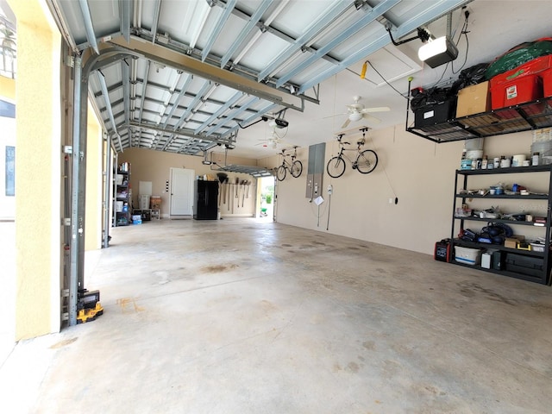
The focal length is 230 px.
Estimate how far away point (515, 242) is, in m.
3.836
